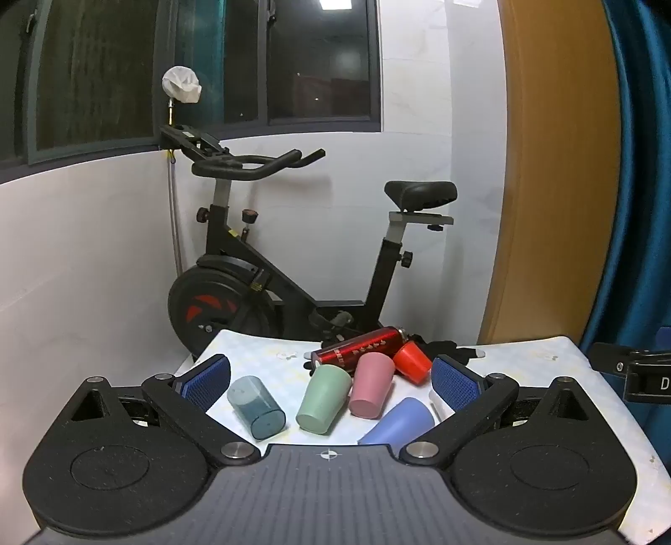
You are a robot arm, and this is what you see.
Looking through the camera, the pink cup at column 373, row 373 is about 504 mm away.
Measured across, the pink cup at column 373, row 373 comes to 61 mm.
